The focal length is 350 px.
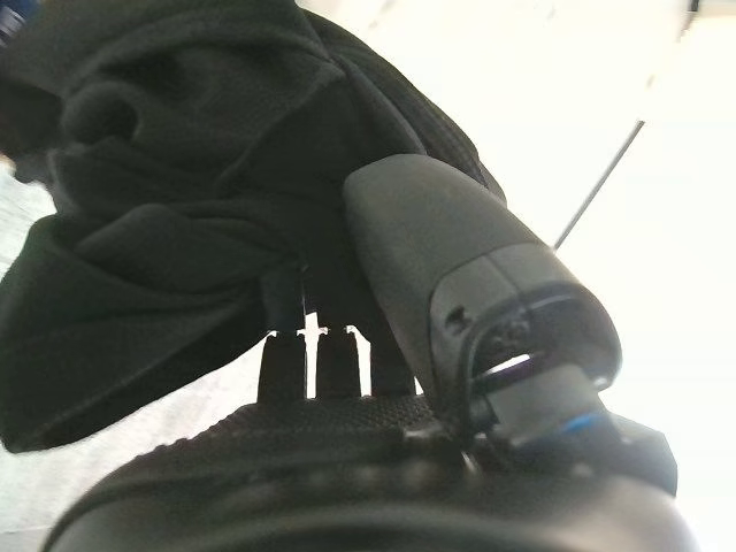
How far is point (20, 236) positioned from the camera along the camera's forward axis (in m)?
0.681

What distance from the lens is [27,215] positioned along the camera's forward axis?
2.200 feet

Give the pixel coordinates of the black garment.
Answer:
(171, 174)

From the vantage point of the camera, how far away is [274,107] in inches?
3.46
